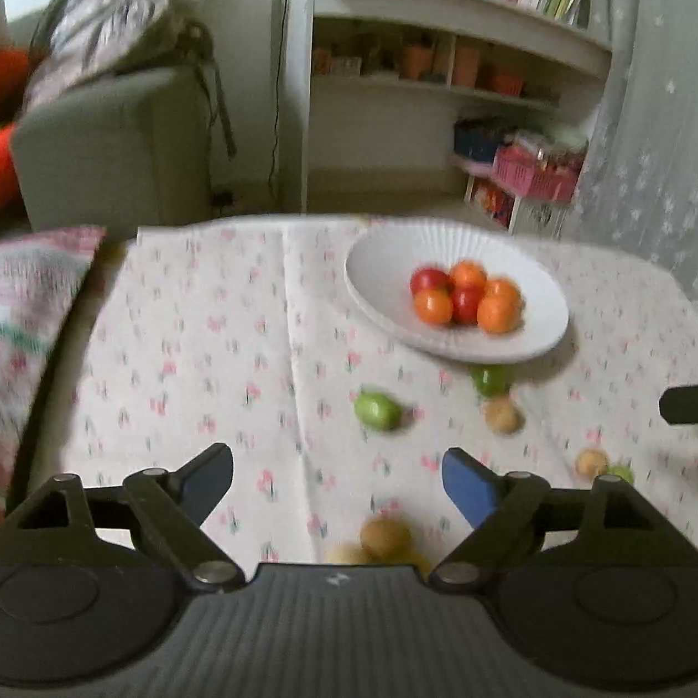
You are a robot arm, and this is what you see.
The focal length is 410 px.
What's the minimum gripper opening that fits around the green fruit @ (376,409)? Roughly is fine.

3 cm

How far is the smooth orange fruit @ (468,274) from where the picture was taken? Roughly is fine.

37 cm

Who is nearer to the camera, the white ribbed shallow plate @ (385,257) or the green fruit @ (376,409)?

the green fruit

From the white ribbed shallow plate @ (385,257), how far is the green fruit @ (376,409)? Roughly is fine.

18 cm

